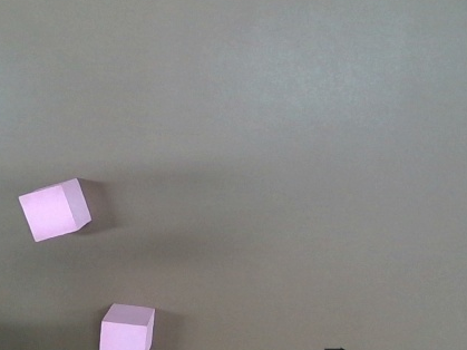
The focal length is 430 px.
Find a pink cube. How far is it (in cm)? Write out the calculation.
Position in the image: (57, 211)
Opposite edges: (27, 220), (85, 200)
Apparent size = sqrt((85 - 27)^2 + (220 - 200)^2) = 61 px
Physical size ≈ 7.8 cm
Depth = focal length * physical size / apparent size = 430 * 7.8 / 61 = 55.0 cm
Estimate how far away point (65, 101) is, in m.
0.582
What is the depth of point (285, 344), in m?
0.642
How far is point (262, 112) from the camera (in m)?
0.577
